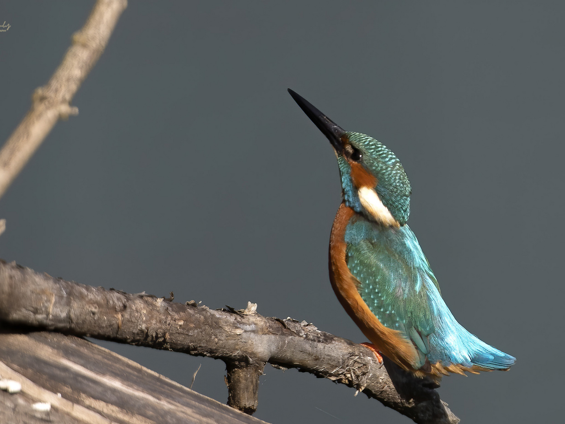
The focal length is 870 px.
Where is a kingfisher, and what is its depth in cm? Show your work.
Position in the image: (391, 264)
Edge pixels: (294, 91), (440, 378)
Apparent size = √((440 − 294)² + (378 − 91)²) = 322 px
Physical size ≈ 14.4 cm
Distance = focal length × physical size / apparent size = 870 × 14.4 / 322 = 38.9 cm
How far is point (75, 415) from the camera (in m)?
0.236
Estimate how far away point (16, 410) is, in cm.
22.8
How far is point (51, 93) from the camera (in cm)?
20.3
